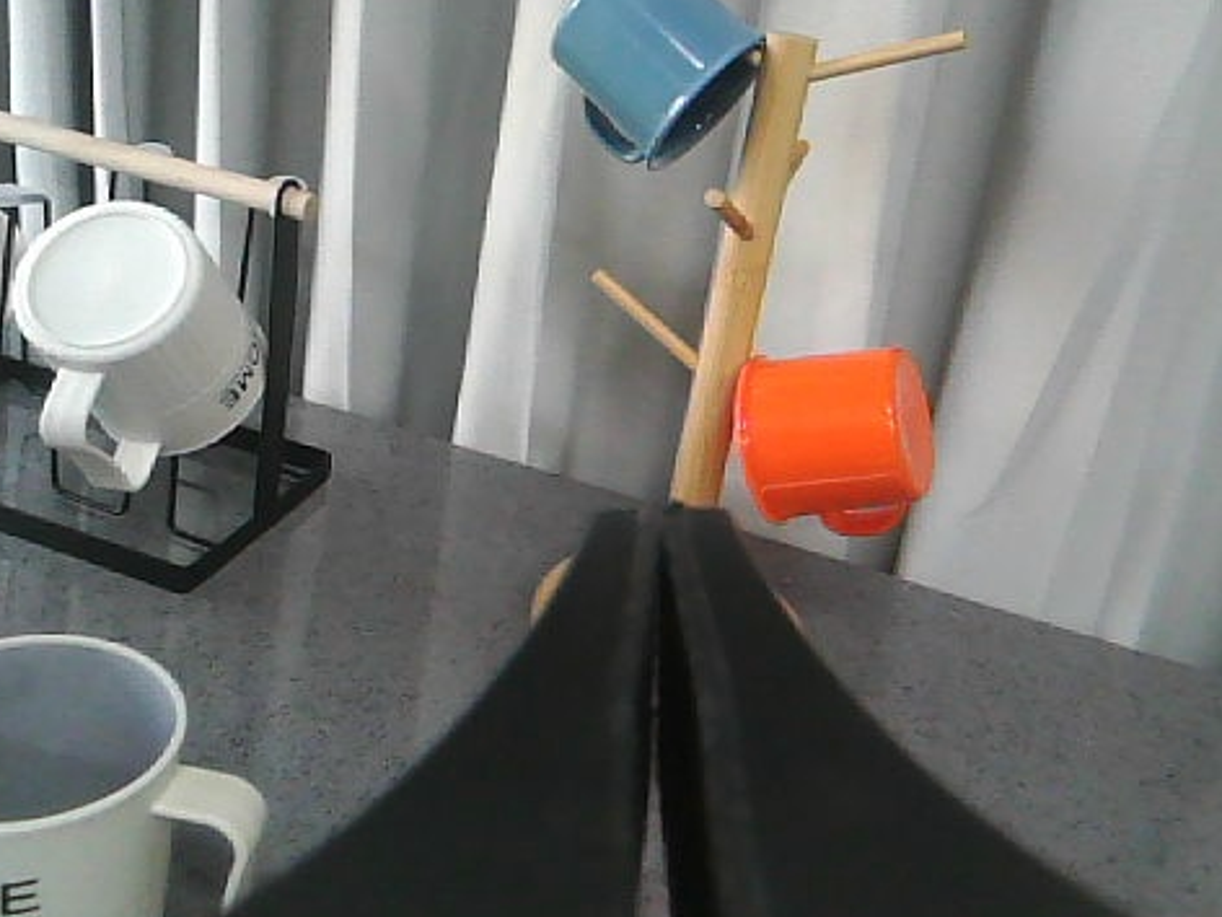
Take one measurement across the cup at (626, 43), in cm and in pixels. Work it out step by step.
Real size ≈ 8.0 cm
Edge pixels: (573, 1), (718, 118)
Size in the image = √((718 - 573)² + (118 - 1)²) = 186 px
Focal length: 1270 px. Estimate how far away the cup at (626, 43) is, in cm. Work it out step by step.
Distance from the camera = focal length · real size / size in the image = 1270 · 8.0 / 186 = 54.6 cm
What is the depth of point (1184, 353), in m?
0.63
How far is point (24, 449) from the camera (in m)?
0.66
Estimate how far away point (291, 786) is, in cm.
48.2
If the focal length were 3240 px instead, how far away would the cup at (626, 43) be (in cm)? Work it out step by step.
Distance from the camera = focal length · real size / size in the image = 3240 · 8.0 / 186 = 139.4 cm
